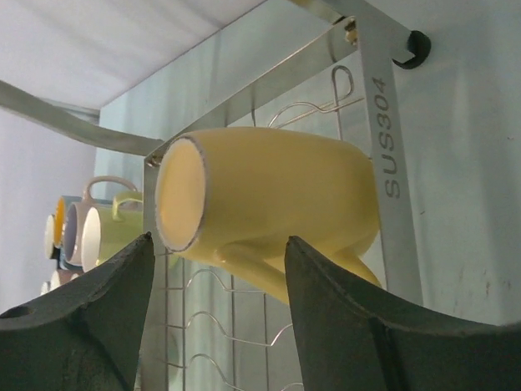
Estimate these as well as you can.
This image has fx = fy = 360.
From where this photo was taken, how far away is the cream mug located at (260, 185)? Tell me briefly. Roughly 16 cm.
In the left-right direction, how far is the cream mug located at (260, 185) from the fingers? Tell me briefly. Should be 2 cm to the right.
